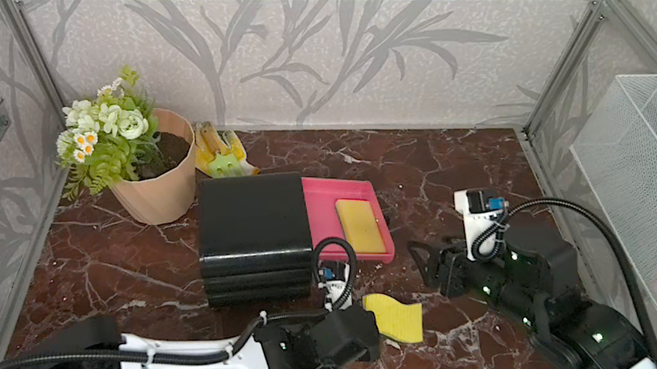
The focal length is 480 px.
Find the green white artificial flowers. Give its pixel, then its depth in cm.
(104, 137), 81.3 cm
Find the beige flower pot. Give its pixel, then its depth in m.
(159, 196), 0.943 m
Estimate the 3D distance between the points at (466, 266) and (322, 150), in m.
0.60
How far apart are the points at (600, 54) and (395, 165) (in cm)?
48.4
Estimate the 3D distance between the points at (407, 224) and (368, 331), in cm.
49.5
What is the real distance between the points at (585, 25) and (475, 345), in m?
0.70
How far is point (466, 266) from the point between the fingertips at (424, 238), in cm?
10.2
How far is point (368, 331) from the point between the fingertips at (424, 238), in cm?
19.4
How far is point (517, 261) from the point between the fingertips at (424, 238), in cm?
19.7
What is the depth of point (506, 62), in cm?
113.0
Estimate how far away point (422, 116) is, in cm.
125.7
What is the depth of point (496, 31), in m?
1.07
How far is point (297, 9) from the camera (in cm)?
102.6
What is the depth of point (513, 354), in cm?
87.3
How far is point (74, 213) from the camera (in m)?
1.07
